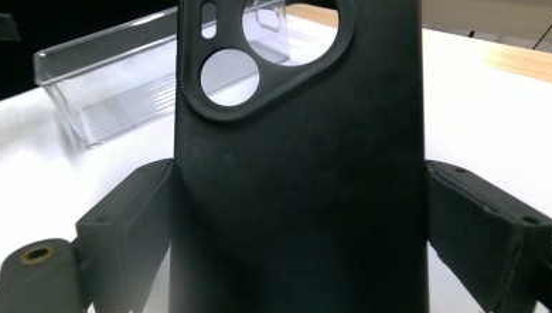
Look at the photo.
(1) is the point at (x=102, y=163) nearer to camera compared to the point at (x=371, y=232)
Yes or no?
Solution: No
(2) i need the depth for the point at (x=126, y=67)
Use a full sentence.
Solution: The point at (x=126, y=67) lies at roughly 0.275 m from the camera.
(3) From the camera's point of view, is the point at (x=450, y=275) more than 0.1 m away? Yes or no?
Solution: Yes
